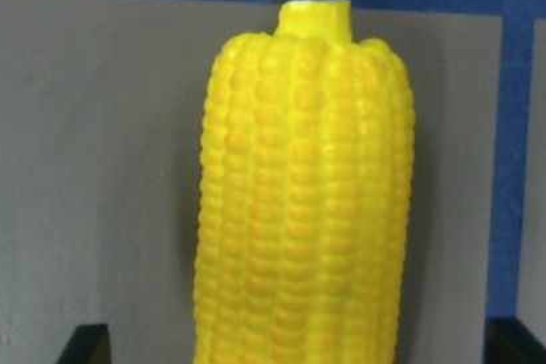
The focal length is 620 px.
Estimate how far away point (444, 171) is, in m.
0.18
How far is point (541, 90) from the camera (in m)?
0.18
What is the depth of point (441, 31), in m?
0.17
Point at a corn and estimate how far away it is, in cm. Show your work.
Position in the image: (308, 135)
Opposite edges: (200, 211), (405, 221)
Apparent size = √((405 − 200)² + (221 − 211)²) = 205 px
True size ≈ 4.8 cm
Depth = focal length × true size ÷ apparent size = 620 × 4.8 ÷ 205 = 14.5 cm
